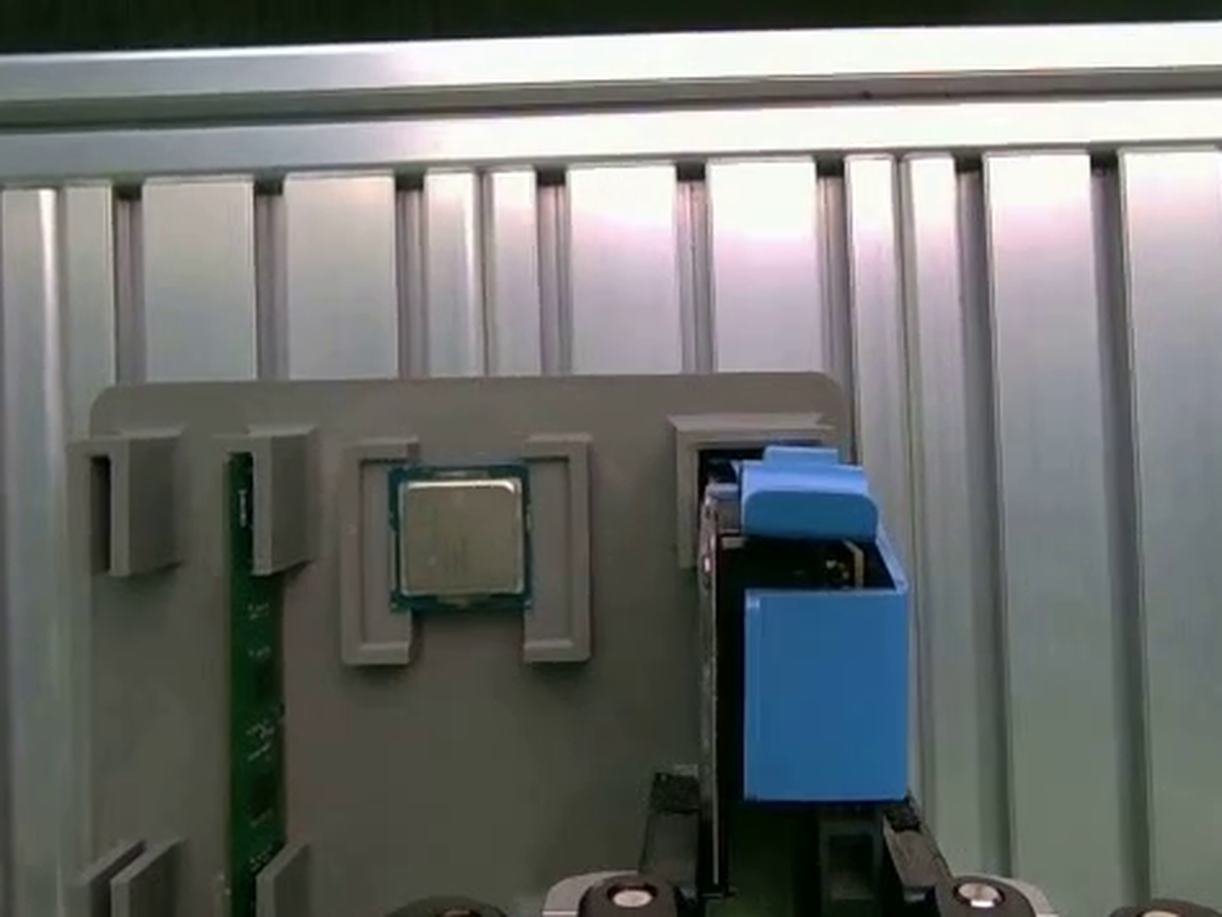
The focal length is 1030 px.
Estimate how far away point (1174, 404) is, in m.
0.291
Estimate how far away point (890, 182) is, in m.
0.290
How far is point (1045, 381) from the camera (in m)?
0.290
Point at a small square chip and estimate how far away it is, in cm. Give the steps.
Pixel: (455, 517)
Endpoints: (458, 468), (458, 605)
Apparent size = 605 - 468 = 137 px
True size ≈ 3.5 cm
Distance = focal length × true size / apparent size = 1030 × 3.5 / 137 = 26.3 cm
